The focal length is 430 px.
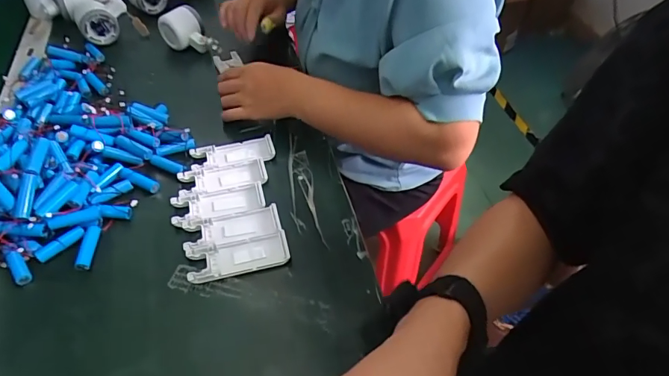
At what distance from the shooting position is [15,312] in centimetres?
42.3

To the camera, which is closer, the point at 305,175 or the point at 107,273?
the point at 107,273

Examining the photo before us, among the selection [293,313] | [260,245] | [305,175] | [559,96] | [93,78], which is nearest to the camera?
[293,313]

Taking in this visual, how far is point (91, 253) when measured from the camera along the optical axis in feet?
1.517

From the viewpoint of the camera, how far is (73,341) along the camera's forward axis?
1.352ft

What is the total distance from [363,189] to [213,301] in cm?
38.4

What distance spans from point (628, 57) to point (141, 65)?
0.675 m

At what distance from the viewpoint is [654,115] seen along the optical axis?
0.905 feet

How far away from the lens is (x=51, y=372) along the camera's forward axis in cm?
39.3

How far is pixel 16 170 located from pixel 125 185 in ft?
0.355

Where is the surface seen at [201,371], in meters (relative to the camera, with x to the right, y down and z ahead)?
(-0.119, 0.164, 0.389)

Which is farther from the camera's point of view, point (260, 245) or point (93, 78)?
point (93, 78)

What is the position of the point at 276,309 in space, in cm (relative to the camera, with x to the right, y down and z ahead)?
(-5.8, 12.1, 43.3)

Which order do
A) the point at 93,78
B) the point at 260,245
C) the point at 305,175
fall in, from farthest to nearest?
the point at 93,78
the point at 305,175
the point at 260,245

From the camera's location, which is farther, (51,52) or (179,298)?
(51,52)

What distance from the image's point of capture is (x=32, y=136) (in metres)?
0.523

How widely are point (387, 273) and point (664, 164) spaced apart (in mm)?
704

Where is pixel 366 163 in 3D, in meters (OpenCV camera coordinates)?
(0.053, -0.041, 0.733)

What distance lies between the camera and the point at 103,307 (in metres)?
0.432

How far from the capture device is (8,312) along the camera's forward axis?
42.2 centimetres

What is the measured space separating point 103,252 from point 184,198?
0.337 ft

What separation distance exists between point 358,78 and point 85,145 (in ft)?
1.199

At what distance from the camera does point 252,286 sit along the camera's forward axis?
0.450 metres
